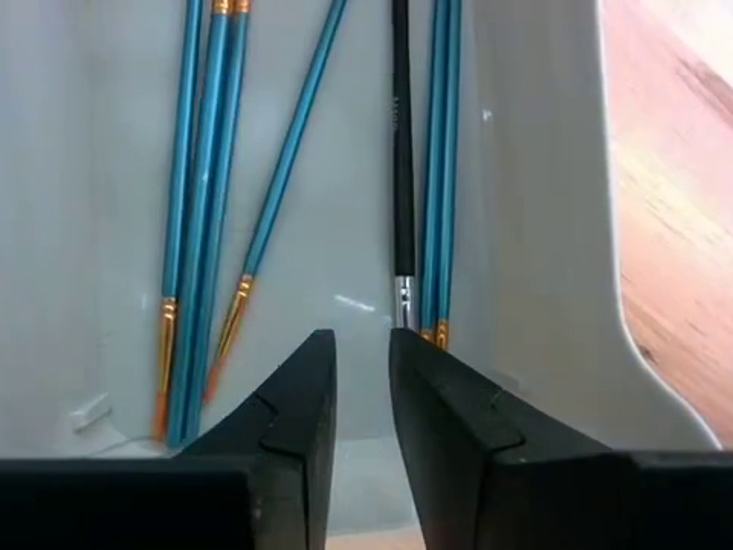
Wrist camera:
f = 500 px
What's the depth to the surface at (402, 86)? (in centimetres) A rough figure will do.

17 centimetres, roughly.

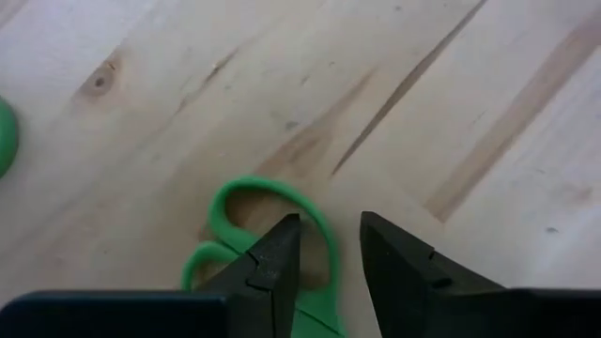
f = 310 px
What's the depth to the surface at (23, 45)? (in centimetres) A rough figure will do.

10 centimetres, roughly.

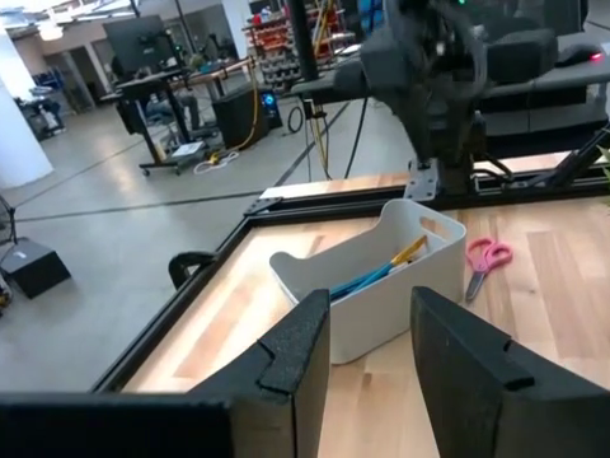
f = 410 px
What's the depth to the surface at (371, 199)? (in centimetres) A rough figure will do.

73 centimetres, roughly.

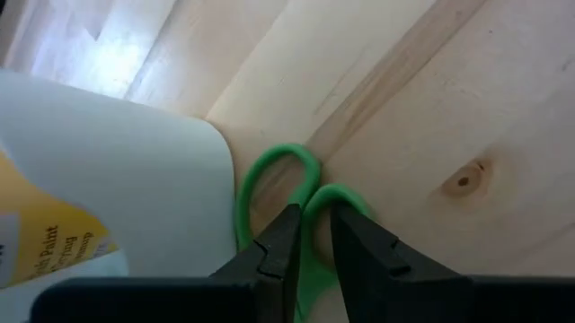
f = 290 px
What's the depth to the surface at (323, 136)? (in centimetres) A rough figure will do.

11 centimetres, roughly.

